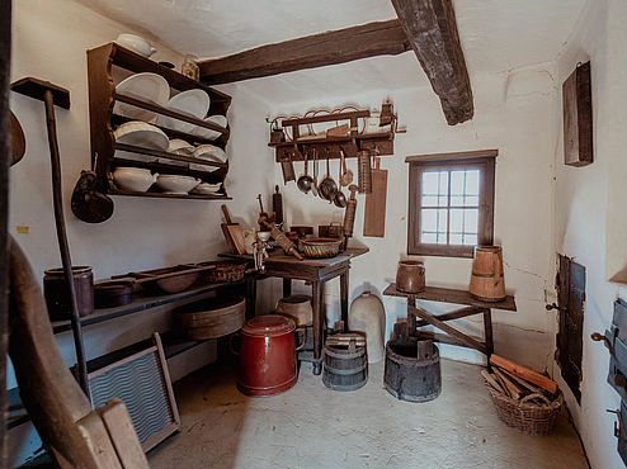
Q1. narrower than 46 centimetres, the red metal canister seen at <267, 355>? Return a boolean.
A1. True

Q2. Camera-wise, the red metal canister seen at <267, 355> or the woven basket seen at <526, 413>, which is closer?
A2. The woven basket.

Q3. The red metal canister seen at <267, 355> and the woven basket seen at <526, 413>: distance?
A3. 1.496 metres.

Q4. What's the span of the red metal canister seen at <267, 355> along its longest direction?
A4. 0.503 metres.

